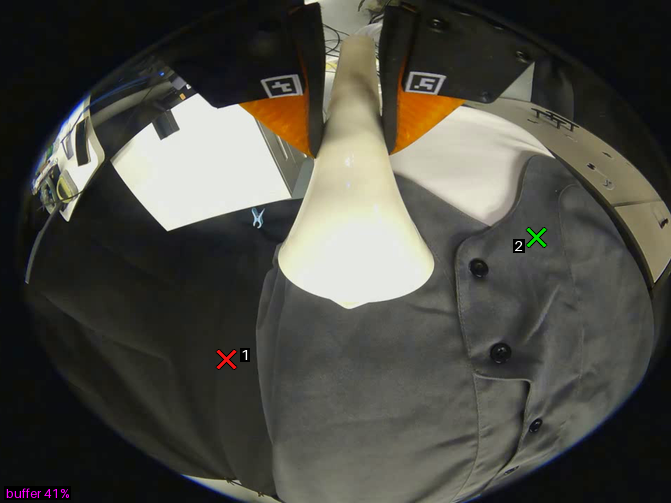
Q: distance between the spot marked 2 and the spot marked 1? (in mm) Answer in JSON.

{"result_mm": 1054}

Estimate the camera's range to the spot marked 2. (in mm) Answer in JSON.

{"result_mm": 149}

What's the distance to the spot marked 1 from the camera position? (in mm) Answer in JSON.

{"result_mm": 785}

